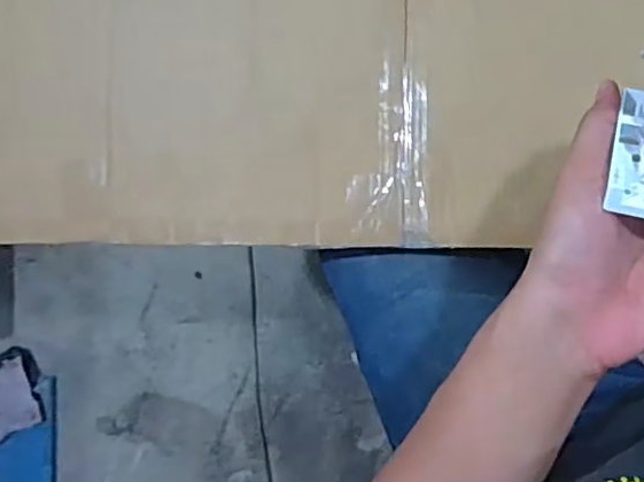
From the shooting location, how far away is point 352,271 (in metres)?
0.625

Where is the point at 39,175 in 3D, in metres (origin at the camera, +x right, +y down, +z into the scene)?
(-0.241, -0.063, 0.705)

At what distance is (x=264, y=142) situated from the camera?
635 mm

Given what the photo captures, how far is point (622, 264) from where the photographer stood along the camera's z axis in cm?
31.7

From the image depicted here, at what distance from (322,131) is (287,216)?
78 mm

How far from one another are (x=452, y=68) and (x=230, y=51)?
0.206m

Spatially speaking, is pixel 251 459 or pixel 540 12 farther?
pixel 251 459

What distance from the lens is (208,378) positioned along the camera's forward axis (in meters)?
1.486

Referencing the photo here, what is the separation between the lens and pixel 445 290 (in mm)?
571

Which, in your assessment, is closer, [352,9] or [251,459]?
[352,9]

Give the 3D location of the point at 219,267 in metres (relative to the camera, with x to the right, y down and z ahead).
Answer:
(-0.181, 0.047, 1.460)

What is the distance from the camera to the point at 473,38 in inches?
22.32

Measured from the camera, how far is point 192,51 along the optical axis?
26.09 inches

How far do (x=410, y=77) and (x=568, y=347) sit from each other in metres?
0.319

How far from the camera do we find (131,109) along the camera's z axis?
67.6cm

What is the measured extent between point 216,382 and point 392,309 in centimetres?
95.2

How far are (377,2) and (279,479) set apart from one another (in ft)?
3.529

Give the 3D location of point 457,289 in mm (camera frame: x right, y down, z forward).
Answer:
(113, 40, 568)

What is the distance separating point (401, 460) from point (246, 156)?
0.357 metres

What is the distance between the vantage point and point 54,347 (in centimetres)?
160.0
